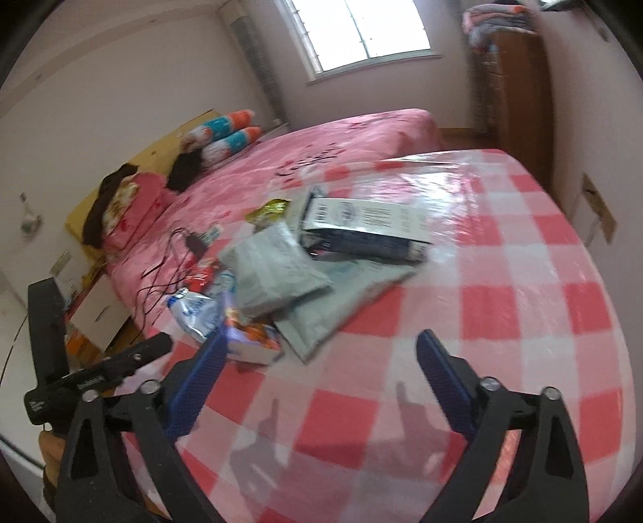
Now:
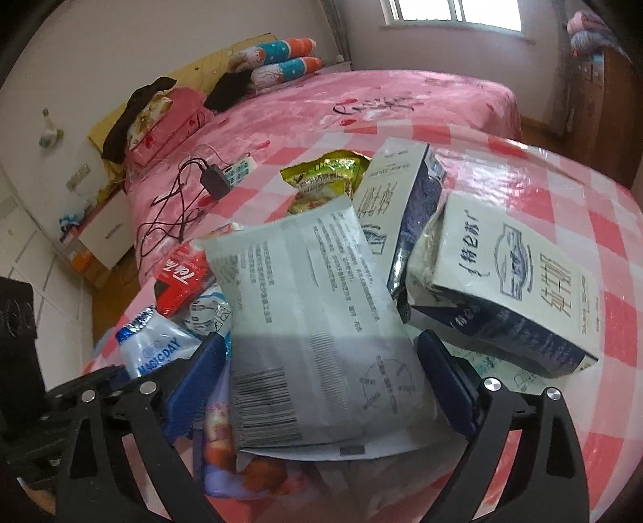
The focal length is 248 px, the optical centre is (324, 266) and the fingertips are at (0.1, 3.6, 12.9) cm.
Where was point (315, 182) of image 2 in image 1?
[262, 217]
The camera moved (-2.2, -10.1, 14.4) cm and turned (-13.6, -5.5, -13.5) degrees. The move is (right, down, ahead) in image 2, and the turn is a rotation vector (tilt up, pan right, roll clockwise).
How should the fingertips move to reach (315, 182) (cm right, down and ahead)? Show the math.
Match in image 1: (262, 217)
Lens distortion: small
Without the rotation = (262, 217) rotated by (13.6, 5.5, 13.5) degrees = (304, 142)
Disparity in y = 142 - 182 = -40 px
Pixels from centre = 142 - 266 = -124 px
Depth = (focal length · move down - pixels from centre · move ahead) / disparity = (248 · (-10.1) - (-124) · 14.4) / (-40) = (-2504.8 - (-1785.6)) / (-40) = -719.2 / (-40) = 18.0 cm
Right of the camera ≈ -0.6 cm
Down from the camera ≈ -6.4 cm
From the fingertips = (right, down, depth) - fingertips = (-0.6, -6.4, 18.0) - (0.1, 3.6, 12.9) = (-0.7, -10.0, 5.1) cm
Between the fingers? no
